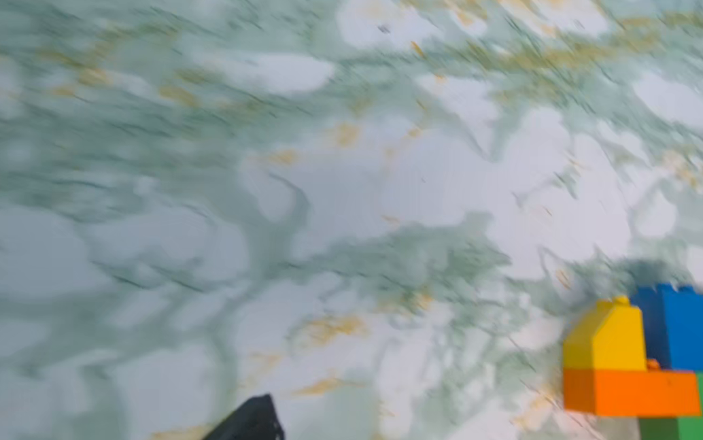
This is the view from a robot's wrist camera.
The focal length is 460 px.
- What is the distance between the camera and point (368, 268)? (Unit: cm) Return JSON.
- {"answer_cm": 24.1}
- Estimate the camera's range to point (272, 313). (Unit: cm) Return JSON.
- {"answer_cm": 23.2}
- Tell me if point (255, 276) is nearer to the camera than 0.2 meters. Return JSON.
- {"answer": false}
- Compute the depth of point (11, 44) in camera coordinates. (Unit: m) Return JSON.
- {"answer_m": 0.250}
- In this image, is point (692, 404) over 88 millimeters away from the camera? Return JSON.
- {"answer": true}
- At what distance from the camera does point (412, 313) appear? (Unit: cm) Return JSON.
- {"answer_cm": 23.8}
